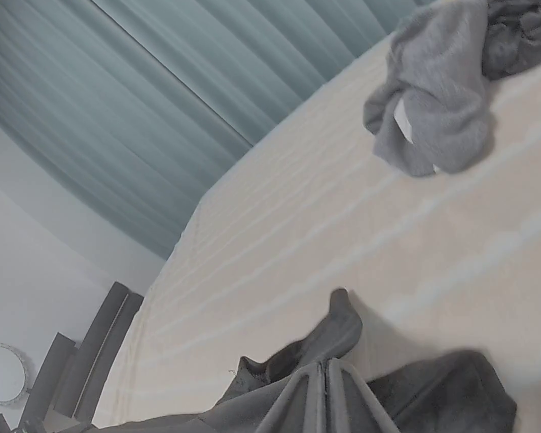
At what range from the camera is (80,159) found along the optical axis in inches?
75.56

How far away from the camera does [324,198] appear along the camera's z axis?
364mm

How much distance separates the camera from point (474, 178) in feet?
0.585

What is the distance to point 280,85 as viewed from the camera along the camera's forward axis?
1355mm

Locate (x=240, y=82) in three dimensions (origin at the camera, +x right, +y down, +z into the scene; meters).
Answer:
(-0.183, -0.739, 1.391)

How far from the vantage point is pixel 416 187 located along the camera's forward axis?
0.231 meters

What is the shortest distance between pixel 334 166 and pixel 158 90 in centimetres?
151.3

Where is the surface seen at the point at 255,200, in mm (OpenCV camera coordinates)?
(-37, -38, 634)

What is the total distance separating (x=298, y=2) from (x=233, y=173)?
2.907ft

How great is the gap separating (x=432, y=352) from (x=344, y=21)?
4.631 ft

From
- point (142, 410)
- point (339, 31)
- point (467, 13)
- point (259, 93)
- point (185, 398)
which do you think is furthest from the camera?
point (259, 93)

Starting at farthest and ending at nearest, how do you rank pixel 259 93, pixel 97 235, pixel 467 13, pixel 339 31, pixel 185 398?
pixel 97 235 → pixel 259 93 → pixel 339 31 → pixel 185 398 → pixel 467 13

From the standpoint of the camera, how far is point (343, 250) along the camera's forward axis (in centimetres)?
26.2

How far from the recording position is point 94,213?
226.2 cm

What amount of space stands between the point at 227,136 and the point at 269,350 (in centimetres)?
152.0

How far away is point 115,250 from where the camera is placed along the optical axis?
7.507 ft

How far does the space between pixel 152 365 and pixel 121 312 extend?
189.0 cm

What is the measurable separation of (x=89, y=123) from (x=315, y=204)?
203.0cm

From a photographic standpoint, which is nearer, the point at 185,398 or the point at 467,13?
the point at 467,13

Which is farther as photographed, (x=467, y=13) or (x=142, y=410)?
(x=142, y=410)

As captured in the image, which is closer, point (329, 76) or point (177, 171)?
point (329, 76)

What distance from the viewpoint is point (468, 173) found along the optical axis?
186mm

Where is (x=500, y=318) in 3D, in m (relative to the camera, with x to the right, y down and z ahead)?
(0.128, 0.058, 0.107)
